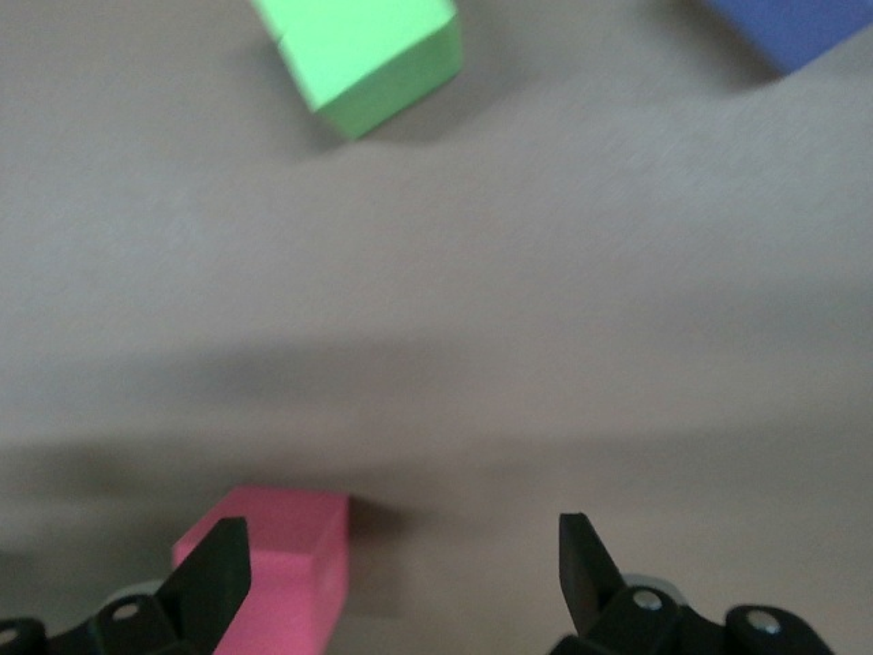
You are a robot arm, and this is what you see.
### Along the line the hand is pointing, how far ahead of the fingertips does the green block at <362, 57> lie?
Around 1.6 in.

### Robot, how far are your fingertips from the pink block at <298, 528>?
Around 3.7 in.

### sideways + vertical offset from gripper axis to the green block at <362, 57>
0.6 in to the left; 6.0 in up.

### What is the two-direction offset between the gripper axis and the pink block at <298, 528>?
2.0 in to the left; 1.5 in down.

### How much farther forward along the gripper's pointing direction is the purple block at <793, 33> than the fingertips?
Around 2.5 in.

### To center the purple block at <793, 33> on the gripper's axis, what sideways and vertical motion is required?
6.0 in to the right; 6.7 in up.

